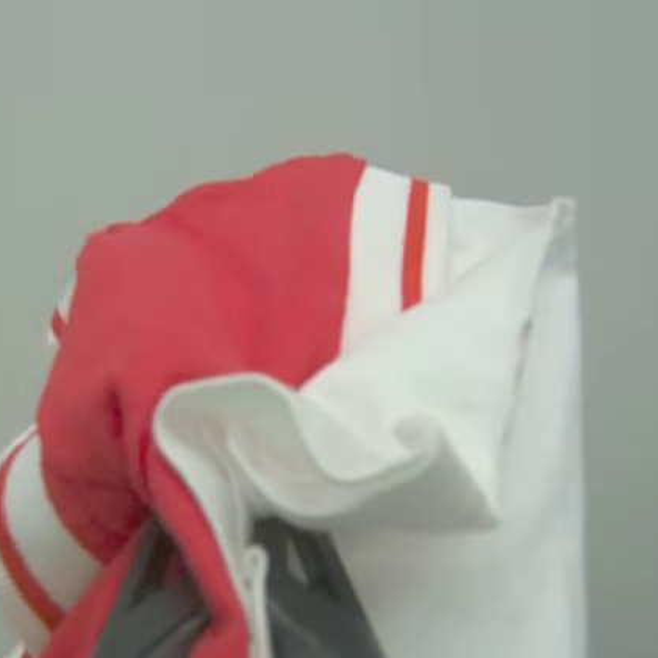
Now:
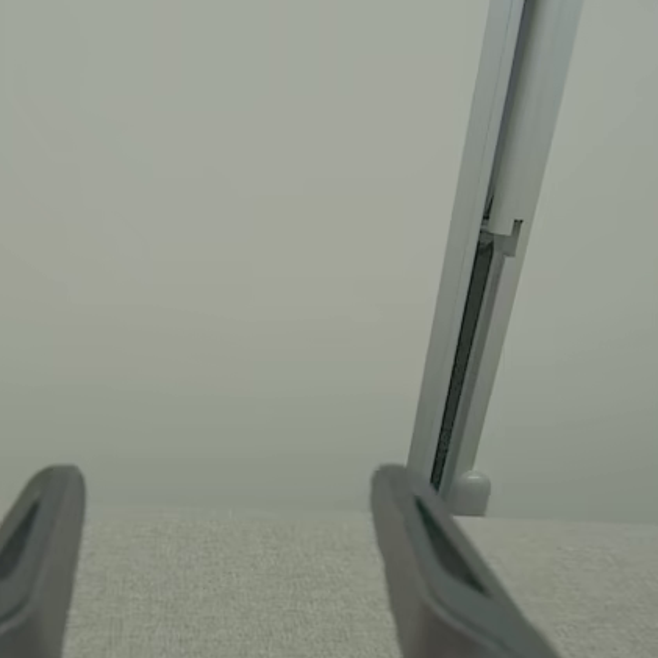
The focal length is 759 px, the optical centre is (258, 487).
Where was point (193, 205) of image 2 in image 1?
[584, 315]
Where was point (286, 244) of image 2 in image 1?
out of view
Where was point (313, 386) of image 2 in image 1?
out of view
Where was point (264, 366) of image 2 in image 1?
out of view
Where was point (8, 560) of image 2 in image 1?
on the gripper
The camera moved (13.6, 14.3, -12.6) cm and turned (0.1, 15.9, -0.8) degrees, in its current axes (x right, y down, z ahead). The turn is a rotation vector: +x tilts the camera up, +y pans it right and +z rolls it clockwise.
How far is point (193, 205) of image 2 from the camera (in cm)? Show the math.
Same point in image 1: (584, 315)
Lens distortion: small
Without the rotation = (584, 315) rotated by (-0.1, -15.9, 0.8) degrees = (358, 332)
Shift in x = 358 − 193 = 165 px
Pixels from centre = 358 − 258 = 100 px
Depth = (focal length × move right − pixels from centre × move ahead) ÷ shift = (759 × 13.6 − 100 × (-12.6)) ÷ 165 = (10322.4 − (-1260)) ÷ 165 = 11582.4 ÷ 165 = 70.2 cm
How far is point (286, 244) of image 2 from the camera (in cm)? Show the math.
Same point in image 1: out of view, so can't triangulate
Depth by eye ≈ 71.7 cm
